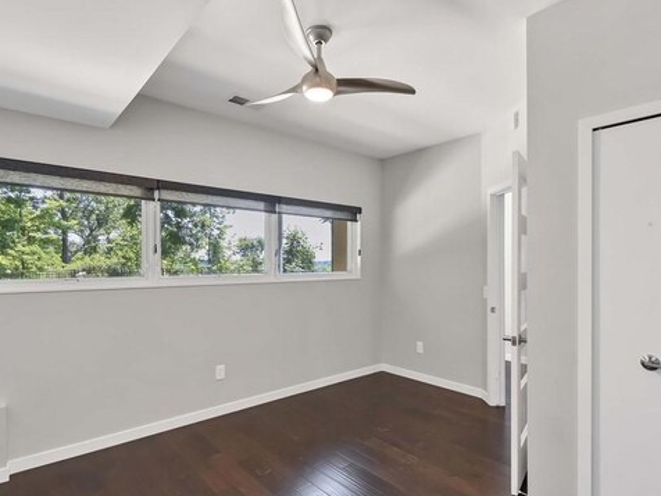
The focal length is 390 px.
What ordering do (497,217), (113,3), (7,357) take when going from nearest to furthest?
(113,3) → (7,357) → (497,217)

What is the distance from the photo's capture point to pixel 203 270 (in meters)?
3.37

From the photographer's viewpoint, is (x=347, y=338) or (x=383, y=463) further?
(x=347, y=338)

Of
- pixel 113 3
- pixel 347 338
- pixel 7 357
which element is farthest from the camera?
pixel 347 338

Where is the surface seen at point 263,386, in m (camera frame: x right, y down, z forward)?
(-0.64, 1.32, 3.60)

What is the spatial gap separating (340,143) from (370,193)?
0.78m

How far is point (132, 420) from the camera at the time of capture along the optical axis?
2.84 meters

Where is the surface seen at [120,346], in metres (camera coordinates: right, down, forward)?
(-1.57, 0.74, 2.82)

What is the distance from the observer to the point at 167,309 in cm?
306

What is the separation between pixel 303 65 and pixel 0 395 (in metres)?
2.82

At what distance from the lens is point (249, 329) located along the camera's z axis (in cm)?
354

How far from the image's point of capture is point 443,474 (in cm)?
240

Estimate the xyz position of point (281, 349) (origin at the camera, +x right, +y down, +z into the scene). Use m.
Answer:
(-0.49, 1.00, 3.75)

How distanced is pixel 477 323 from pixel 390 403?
45.9 inches

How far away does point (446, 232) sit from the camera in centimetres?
414

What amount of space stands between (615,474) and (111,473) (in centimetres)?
279

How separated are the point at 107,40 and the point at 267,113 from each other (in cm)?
169

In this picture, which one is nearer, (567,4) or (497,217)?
(567,4)

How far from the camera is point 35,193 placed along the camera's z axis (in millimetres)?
2583

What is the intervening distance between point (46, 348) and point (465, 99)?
3.51 meters

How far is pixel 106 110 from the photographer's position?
8.01ft

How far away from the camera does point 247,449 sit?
269cm

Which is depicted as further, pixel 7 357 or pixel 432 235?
pixel 432 235
